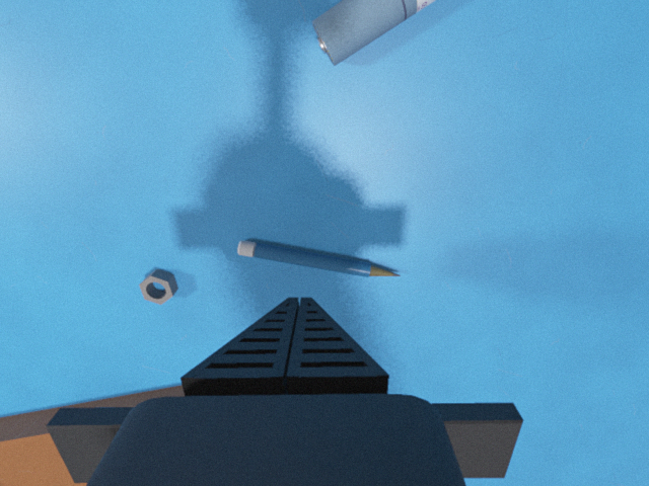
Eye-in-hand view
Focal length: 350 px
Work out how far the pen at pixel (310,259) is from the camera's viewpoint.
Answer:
About 18 cm
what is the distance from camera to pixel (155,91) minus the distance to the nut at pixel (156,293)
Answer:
About -4 cm
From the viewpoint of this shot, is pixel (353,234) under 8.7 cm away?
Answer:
No
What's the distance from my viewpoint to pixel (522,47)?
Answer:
About 15 cm
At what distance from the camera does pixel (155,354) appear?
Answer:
About 22 cm
